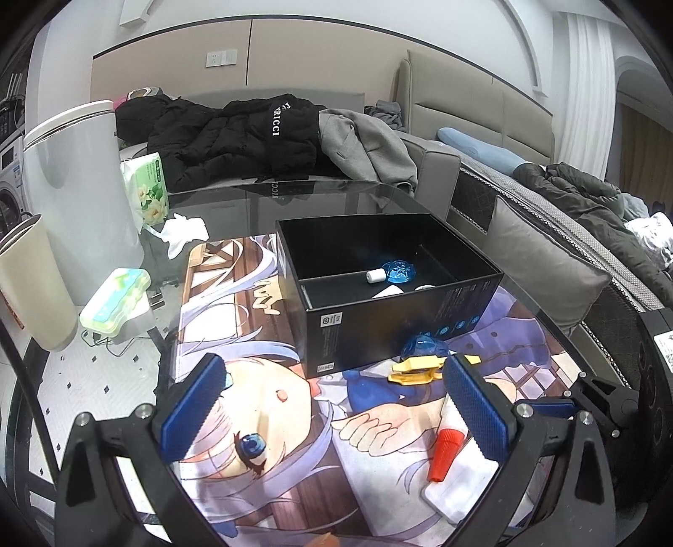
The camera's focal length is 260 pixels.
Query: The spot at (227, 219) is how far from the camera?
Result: Approx. 39.0 cm
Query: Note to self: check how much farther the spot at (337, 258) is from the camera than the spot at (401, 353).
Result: Approx. 7.3 cm
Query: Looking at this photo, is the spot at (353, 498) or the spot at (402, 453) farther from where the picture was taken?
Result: The spot at (402, 453)
